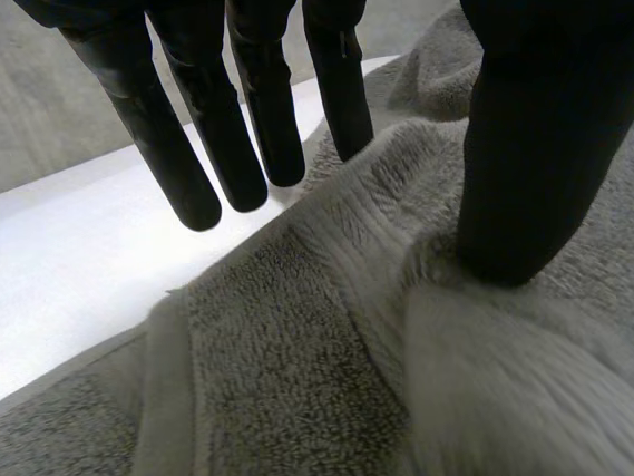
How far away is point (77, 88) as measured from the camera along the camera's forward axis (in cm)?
57.5

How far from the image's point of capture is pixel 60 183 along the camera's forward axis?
0.522 metres

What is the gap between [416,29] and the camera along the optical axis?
3.428ft

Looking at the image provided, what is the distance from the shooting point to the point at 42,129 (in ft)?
1.827

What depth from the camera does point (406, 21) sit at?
101.2 centimetres

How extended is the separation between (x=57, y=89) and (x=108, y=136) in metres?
0.080

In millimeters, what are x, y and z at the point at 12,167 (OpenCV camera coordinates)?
(-369, -85, 542)

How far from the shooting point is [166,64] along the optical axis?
63.9 cm

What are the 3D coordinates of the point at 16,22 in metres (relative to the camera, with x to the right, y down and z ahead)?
(-0.348, -0.249, 0.521)

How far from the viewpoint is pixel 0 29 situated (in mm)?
513

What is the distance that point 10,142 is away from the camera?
0.536 m

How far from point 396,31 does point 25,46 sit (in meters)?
0.742

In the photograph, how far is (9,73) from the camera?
1.722 ft

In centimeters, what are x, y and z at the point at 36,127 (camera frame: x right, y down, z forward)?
(-34.7, -13.6, 55.2)
